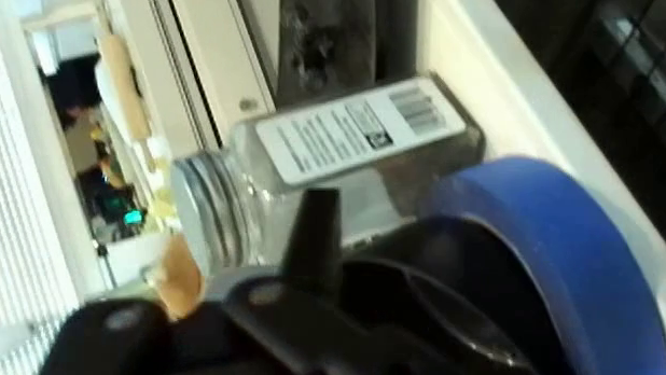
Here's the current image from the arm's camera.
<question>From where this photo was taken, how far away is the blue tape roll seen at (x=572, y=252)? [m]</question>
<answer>0.217</answer>
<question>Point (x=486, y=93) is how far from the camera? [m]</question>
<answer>0.269</answer>
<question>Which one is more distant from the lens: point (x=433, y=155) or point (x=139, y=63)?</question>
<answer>point (x=139, y=63)</answer>
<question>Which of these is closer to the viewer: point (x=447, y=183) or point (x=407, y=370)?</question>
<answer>point (x=407, y=370)</answer>
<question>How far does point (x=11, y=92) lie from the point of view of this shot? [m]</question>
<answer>2.181</answer>
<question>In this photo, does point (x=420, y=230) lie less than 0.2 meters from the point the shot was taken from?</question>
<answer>No</answer>
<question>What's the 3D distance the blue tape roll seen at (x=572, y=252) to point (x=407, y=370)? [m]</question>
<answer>0.138</answer>
